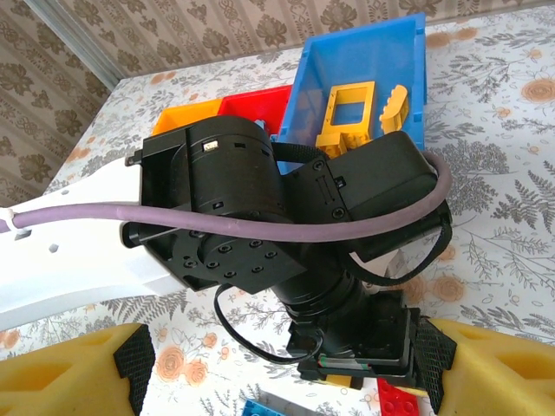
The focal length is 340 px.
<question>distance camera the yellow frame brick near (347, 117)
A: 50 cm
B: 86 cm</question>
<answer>A</answer>
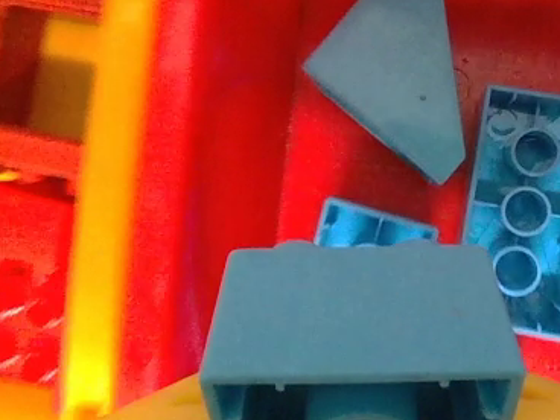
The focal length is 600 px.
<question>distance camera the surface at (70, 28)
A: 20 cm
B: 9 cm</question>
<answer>A</answer>
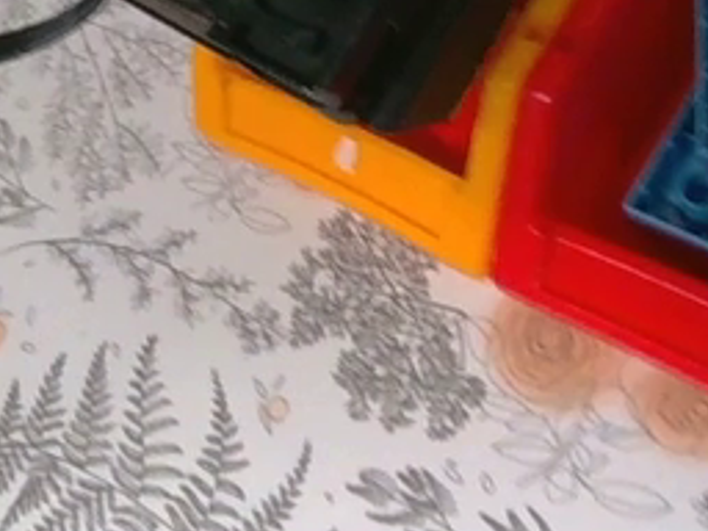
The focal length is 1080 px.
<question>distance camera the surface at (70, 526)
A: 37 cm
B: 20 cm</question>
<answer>A</answer>
